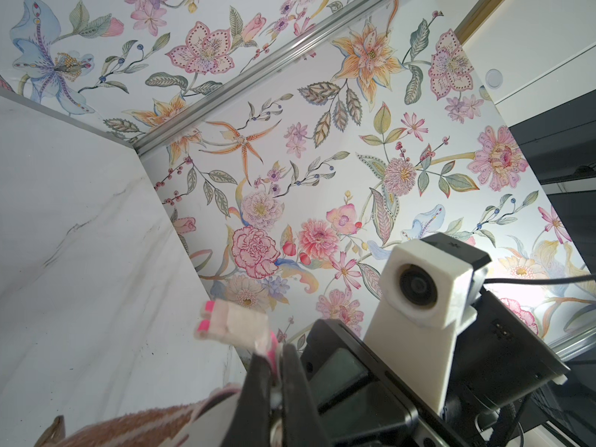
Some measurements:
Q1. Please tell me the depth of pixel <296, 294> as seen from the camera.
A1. Close to 0.738 m.

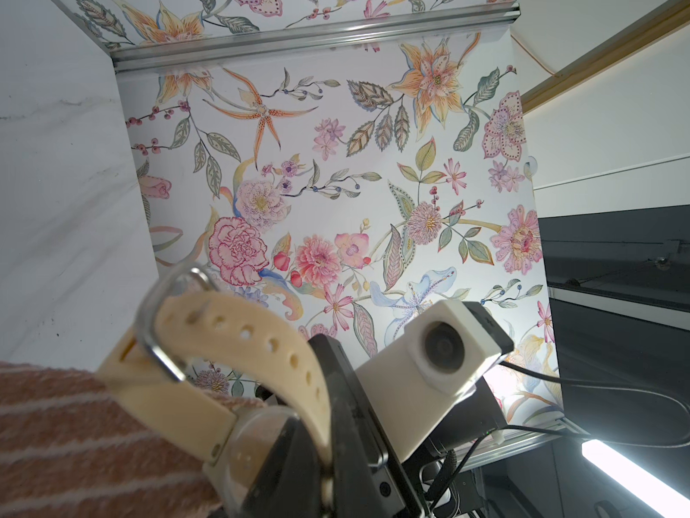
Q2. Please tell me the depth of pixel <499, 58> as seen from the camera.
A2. Close to 0.761 m.

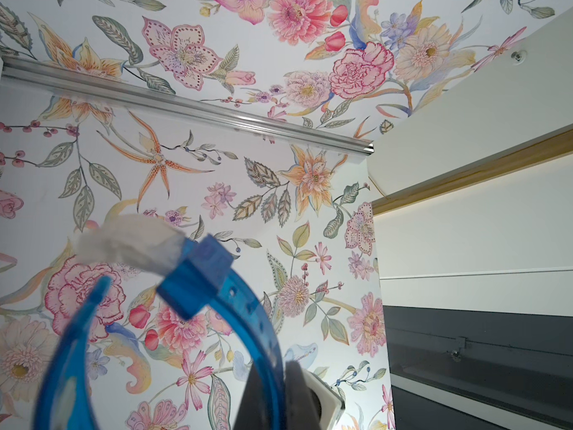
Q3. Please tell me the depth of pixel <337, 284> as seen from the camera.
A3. Close to 0.833 m.

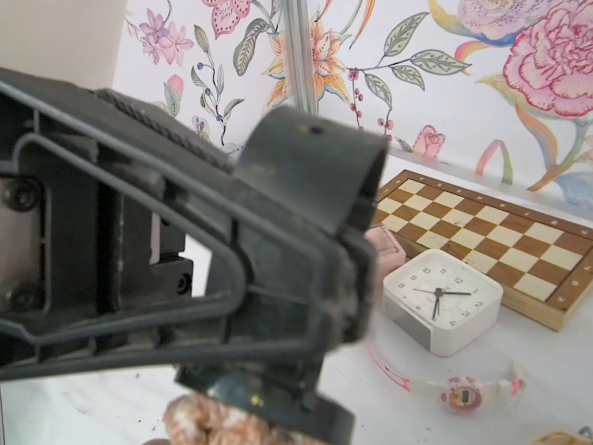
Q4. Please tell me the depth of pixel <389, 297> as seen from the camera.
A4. Close to 0.439 m.

